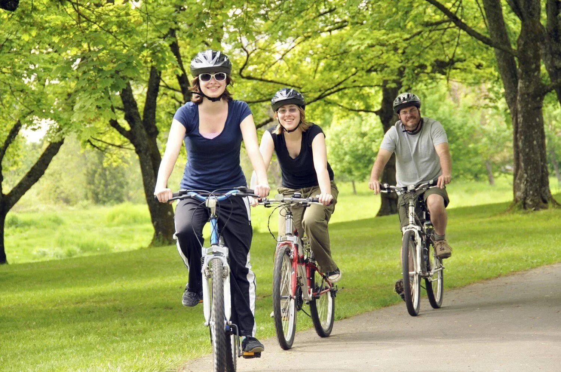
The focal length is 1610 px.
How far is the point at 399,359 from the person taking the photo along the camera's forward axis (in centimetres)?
1153

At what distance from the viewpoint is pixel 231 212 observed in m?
10.3

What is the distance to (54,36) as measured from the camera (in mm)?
23391

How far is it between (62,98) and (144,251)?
16.4ft

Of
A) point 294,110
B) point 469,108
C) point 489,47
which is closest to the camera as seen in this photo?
point 294,110

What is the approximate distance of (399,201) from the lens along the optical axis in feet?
52.4

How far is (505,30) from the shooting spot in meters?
40.5

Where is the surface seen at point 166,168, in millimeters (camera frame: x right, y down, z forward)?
(-699, -106, 9898)

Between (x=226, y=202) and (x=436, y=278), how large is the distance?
6544 millimetres

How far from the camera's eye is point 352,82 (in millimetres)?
51469

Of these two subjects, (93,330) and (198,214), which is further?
(93,330)

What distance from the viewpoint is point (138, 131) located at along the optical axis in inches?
1902

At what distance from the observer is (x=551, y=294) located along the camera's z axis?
57.0 feet

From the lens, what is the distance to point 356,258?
31047 mm

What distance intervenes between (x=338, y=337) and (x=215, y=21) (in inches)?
378

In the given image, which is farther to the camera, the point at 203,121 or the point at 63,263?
the point at 63,263

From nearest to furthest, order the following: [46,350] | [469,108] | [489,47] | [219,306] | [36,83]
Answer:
1. [219,306]
2. [46,350]
3. [36,83]
4. [489,47]
5. [469,108]

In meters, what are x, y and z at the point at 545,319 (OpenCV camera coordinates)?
(2.33, 1.18, 14.17)

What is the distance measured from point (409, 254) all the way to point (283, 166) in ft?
7.13

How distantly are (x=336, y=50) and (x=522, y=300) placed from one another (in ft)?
103

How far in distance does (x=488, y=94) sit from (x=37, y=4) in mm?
35980

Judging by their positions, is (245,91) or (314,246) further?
(245,91)

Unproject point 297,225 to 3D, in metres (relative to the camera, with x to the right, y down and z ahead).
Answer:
(0.15, 0.33, 13.55)
